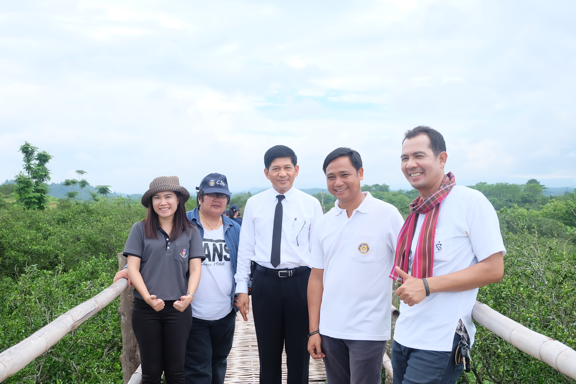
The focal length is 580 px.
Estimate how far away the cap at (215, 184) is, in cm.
327.0
